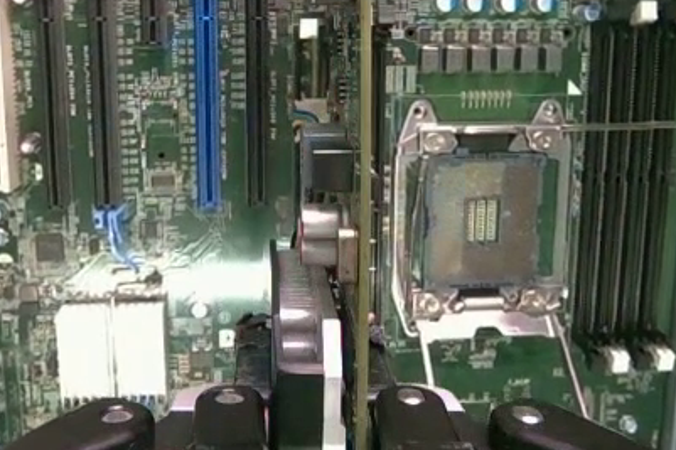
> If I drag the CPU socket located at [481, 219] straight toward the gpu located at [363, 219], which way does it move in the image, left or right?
left
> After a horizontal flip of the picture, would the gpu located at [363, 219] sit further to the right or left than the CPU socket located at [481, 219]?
right
